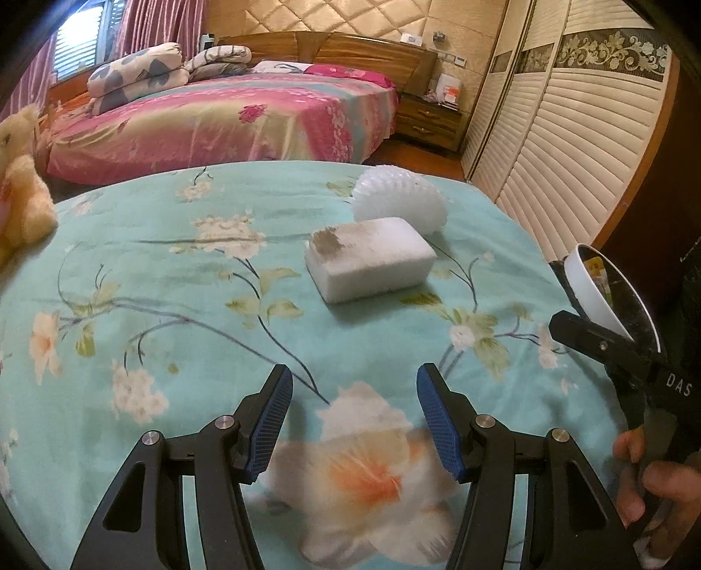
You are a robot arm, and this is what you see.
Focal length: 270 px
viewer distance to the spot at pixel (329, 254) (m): 0.172
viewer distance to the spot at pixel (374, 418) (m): 0.136
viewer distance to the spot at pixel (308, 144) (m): 0.569
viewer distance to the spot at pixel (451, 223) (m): 0.274
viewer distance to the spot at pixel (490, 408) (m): 0.147
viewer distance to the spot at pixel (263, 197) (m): 0.249
